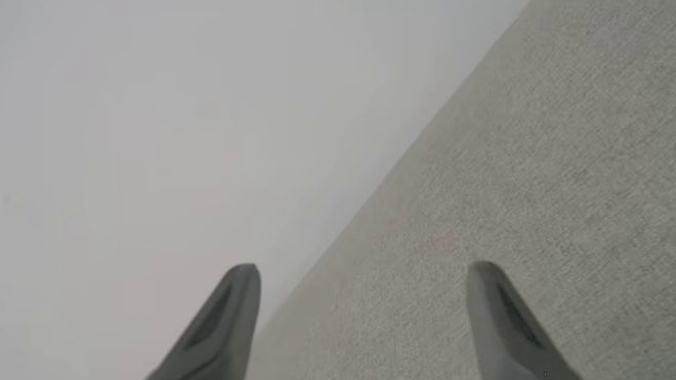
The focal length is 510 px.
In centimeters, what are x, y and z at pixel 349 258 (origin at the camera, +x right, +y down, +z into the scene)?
(1.0, 5.6, 41.6)

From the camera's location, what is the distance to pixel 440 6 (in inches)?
20.83

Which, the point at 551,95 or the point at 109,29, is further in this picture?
the point at 109,29

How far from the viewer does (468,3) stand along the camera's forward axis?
1.726 feet

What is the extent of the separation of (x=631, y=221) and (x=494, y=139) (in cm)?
11.6

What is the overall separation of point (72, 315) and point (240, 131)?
0.427 metres

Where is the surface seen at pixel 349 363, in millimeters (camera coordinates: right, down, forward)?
(8, 113, 333)

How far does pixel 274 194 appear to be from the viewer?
66.5cm

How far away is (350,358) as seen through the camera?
1.100 feet

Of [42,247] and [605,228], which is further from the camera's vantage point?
[42,247]

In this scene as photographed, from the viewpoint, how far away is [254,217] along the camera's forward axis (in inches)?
27.01

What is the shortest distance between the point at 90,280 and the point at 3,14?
1.246 feet

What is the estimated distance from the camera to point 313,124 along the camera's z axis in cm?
60.8

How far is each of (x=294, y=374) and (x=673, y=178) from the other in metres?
0.315

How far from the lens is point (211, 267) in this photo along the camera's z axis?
0.731 meters

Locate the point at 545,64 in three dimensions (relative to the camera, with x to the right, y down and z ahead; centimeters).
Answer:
(11.9, -7.2, 29.1)

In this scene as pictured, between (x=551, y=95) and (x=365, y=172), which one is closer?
(x=551, y=95)

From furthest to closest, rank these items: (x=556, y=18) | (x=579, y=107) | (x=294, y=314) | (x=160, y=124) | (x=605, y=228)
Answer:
(x=160, y=124)
(x=294, y=314)
(x=556, y=18)
(x=579, y=107)
(x=605, y=228)

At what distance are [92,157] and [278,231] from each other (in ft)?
0.816

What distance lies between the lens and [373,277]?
358 mm

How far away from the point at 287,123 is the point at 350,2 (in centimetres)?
15.7

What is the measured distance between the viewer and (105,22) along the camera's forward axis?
1.752 feet

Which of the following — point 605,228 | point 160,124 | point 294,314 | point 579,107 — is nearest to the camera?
point 605,228
